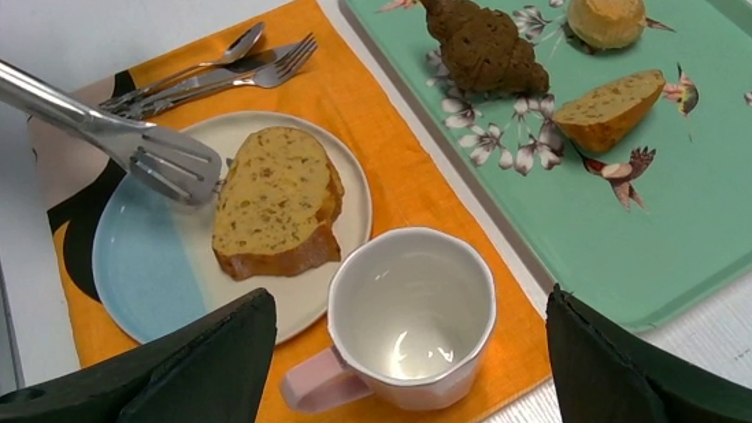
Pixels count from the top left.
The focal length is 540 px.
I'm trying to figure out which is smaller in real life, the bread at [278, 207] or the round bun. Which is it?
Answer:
round bun
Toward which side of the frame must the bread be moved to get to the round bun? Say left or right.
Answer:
right
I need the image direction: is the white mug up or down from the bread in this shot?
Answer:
down
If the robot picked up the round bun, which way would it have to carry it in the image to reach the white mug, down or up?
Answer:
down
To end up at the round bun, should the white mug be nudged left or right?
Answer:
right
